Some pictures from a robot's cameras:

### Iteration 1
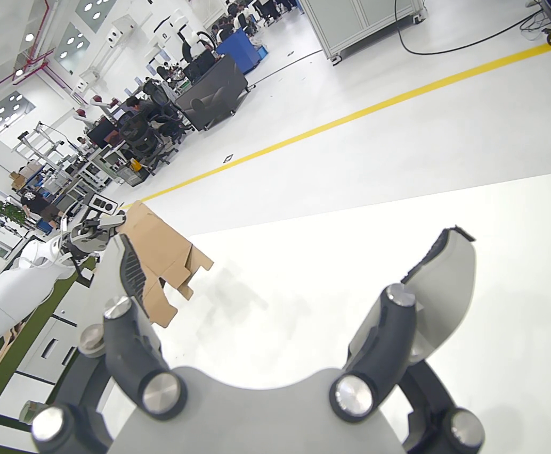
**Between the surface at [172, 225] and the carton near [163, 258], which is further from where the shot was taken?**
the surface at [172, 225]

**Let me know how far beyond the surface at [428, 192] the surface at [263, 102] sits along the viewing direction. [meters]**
around 2.22 m

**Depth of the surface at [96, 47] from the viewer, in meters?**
around 5.98 m


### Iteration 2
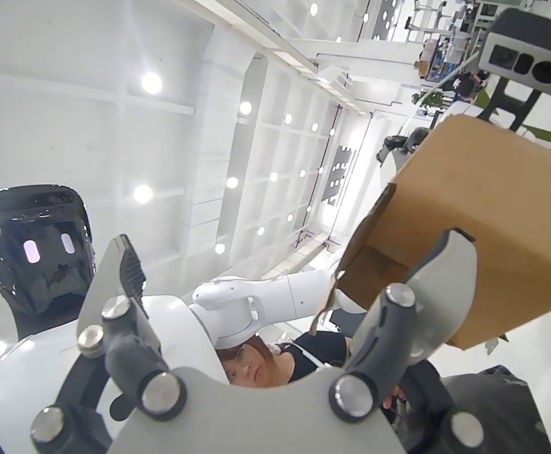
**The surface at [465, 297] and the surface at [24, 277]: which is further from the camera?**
the surface at [24, 277]


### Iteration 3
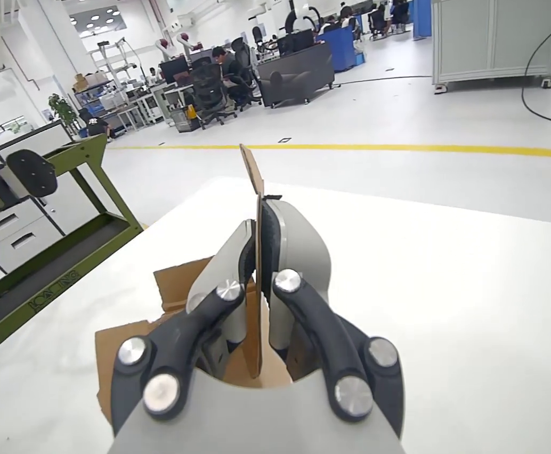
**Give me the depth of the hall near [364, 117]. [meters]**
around 2.48 m

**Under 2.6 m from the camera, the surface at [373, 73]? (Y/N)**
N

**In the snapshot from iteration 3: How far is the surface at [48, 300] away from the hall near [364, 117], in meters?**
around 2.68 m

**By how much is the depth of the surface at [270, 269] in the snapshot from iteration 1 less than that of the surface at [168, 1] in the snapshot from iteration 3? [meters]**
5.07 m


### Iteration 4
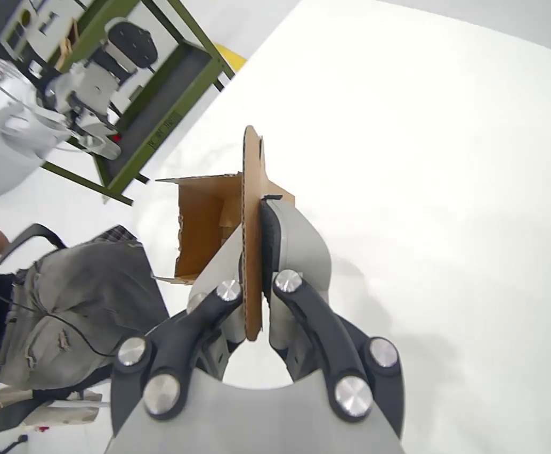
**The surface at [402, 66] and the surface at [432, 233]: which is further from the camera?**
the surface at [402, 66]

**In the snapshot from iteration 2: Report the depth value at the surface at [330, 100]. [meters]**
around 6.70 m

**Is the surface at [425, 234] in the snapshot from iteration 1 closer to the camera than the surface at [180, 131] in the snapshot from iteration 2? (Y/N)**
Y

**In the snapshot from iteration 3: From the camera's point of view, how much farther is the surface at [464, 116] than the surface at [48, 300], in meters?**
around 1.17 m

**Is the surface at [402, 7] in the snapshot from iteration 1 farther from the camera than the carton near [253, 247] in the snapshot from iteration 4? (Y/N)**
Y

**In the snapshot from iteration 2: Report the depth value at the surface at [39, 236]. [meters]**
around 0.38 m

